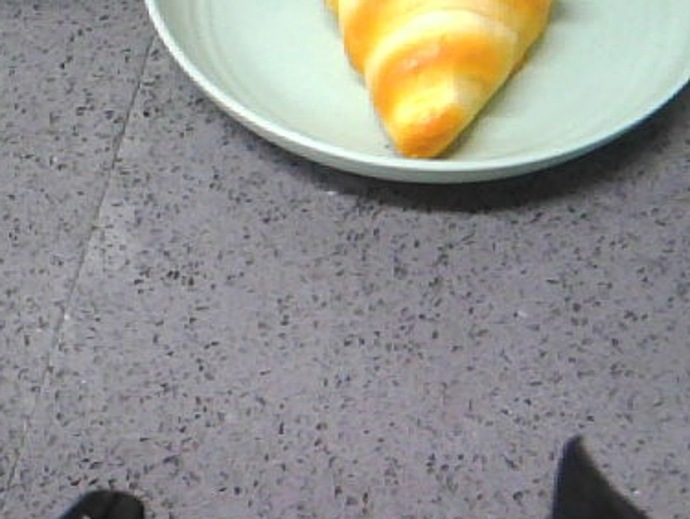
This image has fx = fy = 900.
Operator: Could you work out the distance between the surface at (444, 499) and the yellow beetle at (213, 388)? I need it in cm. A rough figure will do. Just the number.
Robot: not in frame
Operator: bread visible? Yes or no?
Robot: yes
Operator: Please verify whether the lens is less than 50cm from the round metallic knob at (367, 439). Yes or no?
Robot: round metallic knob not found
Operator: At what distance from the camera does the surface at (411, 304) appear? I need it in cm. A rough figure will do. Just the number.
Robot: 27
